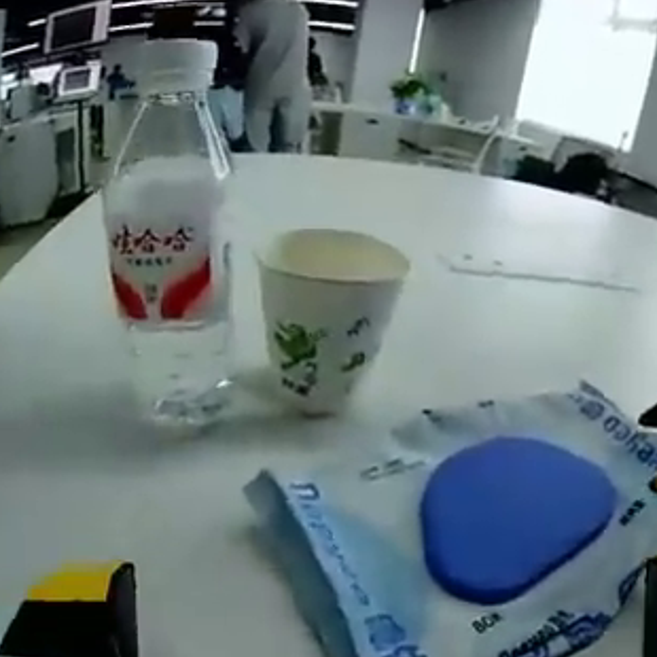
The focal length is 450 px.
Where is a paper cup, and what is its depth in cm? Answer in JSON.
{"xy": [325, 285], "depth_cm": 18.4}
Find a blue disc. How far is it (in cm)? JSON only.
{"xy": [513, 507], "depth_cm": 18.8}
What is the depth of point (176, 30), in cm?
211.0
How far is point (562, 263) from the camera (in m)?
0.52
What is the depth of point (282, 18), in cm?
181.5
